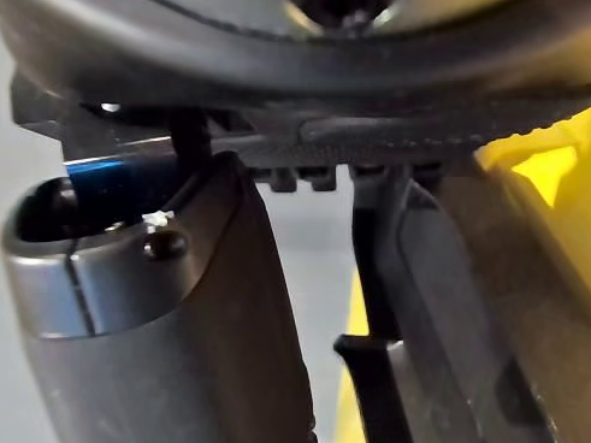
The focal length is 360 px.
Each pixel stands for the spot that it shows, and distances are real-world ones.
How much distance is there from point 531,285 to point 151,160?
3.49 inches

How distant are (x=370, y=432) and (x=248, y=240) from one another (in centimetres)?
11.4

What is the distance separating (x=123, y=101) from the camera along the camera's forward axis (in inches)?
2.55

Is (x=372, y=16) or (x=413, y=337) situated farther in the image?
(x=413, y=337)

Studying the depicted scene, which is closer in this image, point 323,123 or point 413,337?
point 323,123

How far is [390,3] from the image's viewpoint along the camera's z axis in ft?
0.161

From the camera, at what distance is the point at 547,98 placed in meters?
0.058

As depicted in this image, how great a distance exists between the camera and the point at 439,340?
113mm

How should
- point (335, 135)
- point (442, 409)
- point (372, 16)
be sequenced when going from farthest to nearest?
point (442, 409) > point (335, 135) > point (372, 16)

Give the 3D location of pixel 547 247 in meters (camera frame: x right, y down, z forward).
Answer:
(0.064, 0.007, 0.092)

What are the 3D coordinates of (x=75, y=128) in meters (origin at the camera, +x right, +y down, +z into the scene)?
(-0.041, -0.017, 0.069)

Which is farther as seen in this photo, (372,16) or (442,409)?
(442,409)

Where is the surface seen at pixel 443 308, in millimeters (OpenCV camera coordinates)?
(45, 26, 108)

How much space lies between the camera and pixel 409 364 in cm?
13.6

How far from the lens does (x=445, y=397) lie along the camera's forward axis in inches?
4.41

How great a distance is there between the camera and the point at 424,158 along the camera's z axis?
81 millimetres

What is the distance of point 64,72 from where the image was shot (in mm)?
60

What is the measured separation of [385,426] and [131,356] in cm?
11.9

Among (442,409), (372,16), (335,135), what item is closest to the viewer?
(372,16)

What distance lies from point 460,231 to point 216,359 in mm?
71

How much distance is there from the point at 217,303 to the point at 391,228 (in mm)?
92

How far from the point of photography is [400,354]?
0.465 ft

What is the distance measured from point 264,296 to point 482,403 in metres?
0.067
